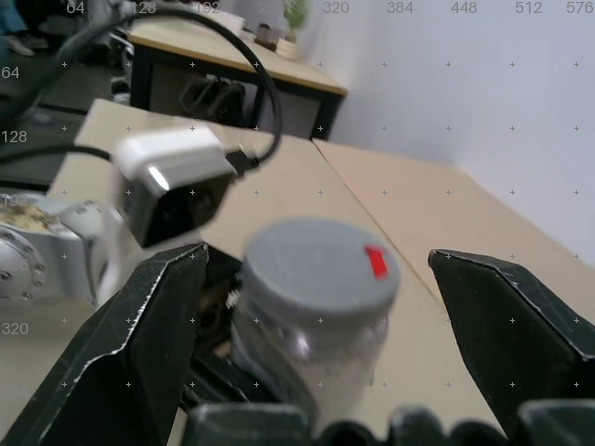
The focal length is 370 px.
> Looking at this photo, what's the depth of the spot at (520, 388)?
0.068m
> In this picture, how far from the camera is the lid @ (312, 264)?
0.108m
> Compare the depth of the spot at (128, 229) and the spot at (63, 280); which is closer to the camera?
the spot at (128, 229)
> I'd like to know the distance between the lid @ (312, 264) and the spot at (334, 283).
0.009m
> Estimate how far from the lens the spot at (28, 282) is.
0.206m
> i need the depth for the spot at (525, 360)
0.067m
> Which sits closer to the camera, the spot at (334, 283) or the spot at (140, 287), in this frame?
the spot at (140, 287)
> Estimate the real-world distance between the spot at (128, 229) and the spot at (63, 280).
0.090m
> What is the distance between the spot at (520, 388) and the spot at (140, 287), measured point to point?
0.074m
